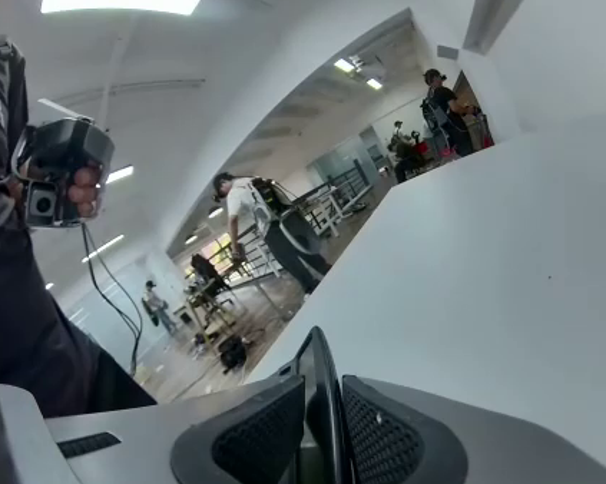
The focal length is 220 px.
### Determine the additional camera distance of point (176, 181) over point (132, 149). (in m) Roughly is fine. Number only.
0.9

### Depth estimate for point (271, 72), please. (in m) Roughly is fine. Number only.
2.2

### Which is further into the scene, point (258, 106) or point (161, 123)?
point (161, 123)

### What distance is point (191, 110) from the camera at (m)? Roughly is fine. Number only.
2.9

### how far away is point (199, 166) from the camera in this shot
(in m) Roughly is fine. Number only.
3.4

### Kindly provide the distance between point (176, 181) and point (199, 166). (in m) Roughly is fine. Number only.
0.7

